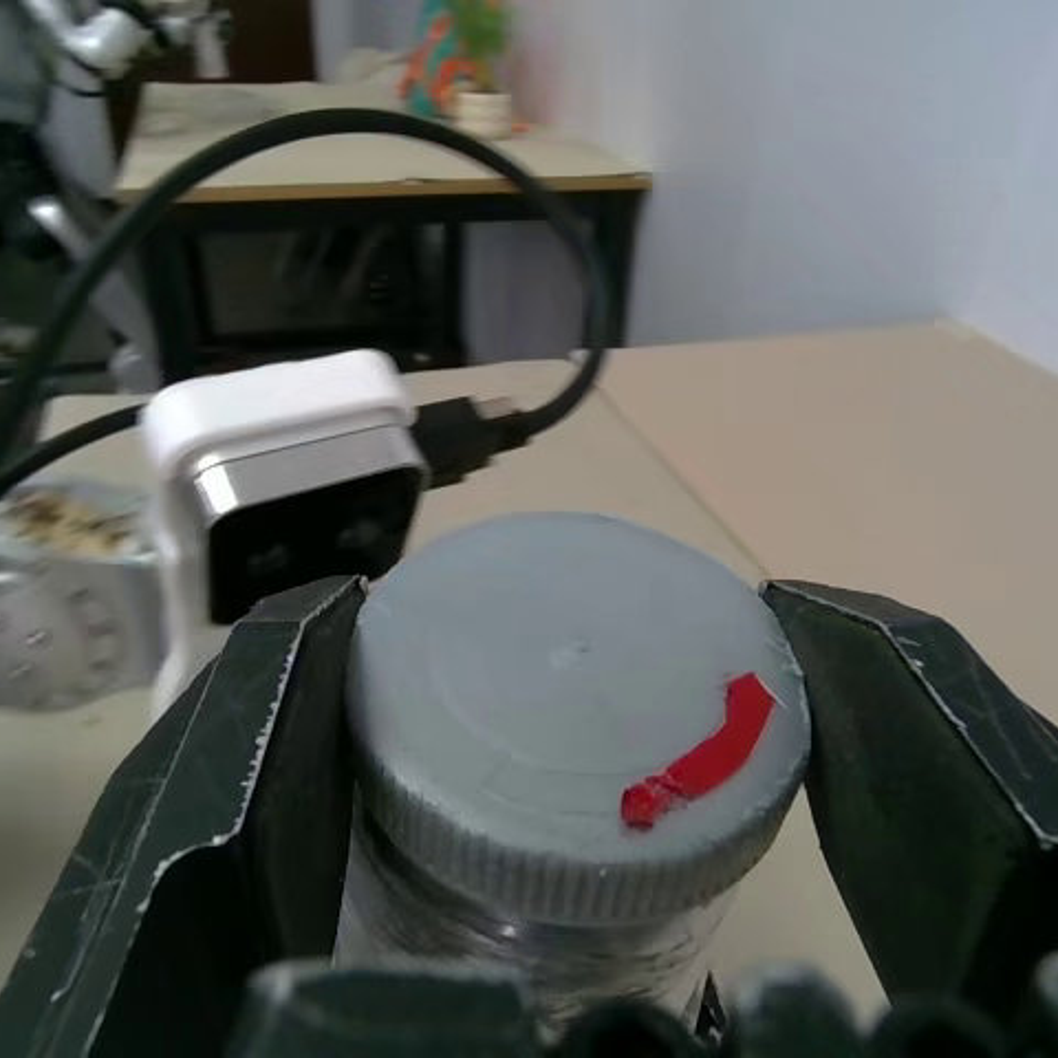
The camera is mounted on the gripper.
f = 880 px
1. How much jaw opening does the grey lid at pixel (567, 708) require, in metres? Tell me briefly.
The grey lid at pixel (567, 708) measures 0.043 m across.
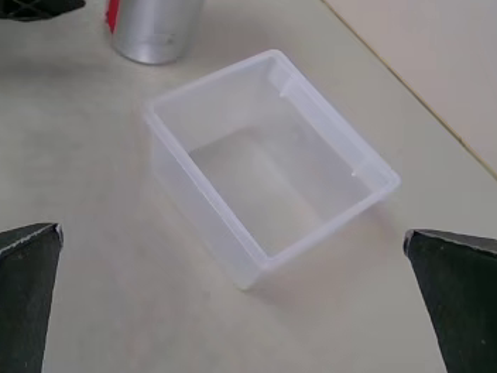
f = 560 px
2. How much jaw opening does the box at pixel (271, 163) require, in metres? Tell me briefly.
The box at pixel (271, 163) measures 0.087 m across.
